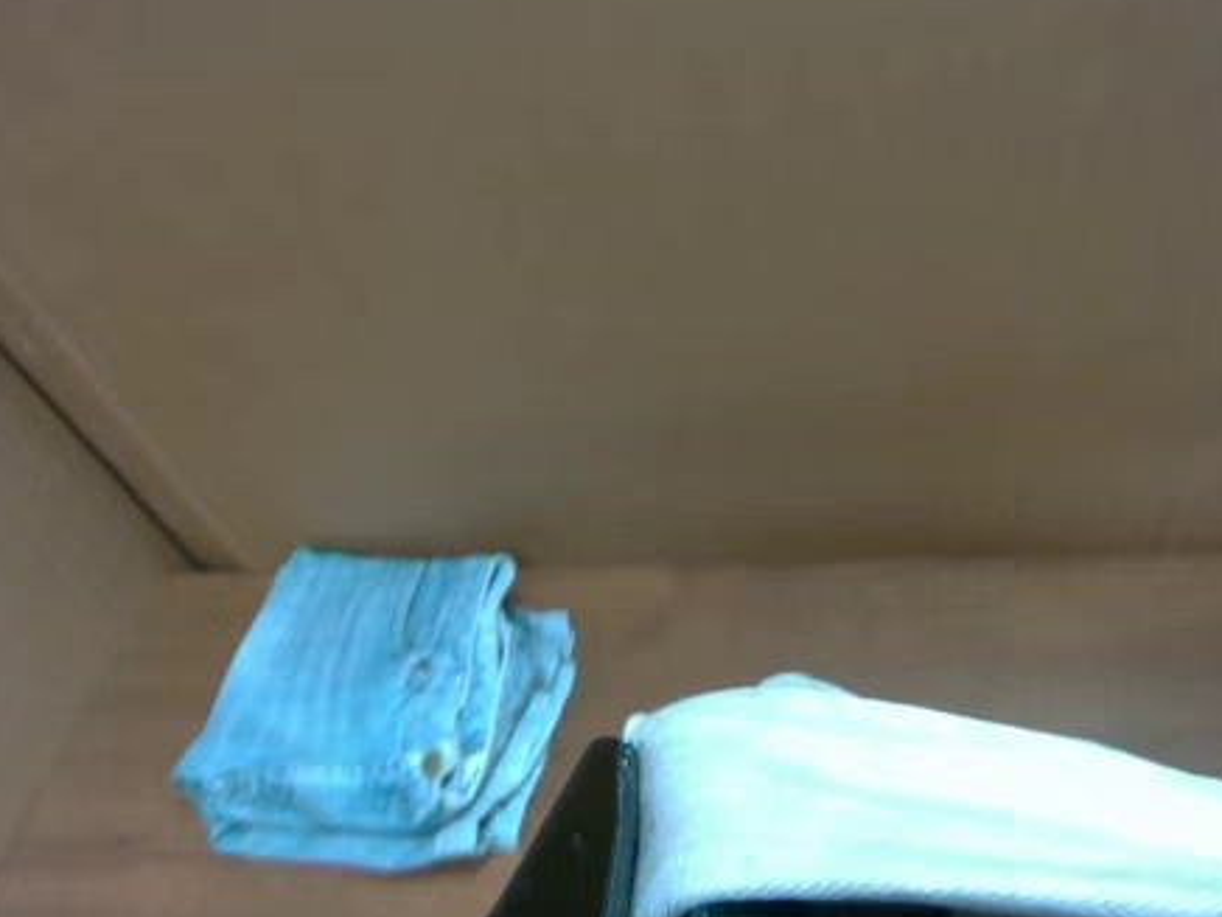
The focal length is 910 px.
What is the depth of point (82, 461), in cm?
76.9
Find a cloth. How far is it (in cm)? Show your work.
Pixel: (360, 766)
Opposite edges: (213, 707), (555, 717)
Apparent size = √((555 - 213)² + (717 - 707)²) = 342 px
Real size ≈ 26.5 cm
Depth = focal length × real size / apparent size = 910 × 26.5 / 342 = 70.5 cm
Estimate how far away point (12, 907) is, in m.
0.660
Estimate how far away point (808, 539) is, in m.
0.768
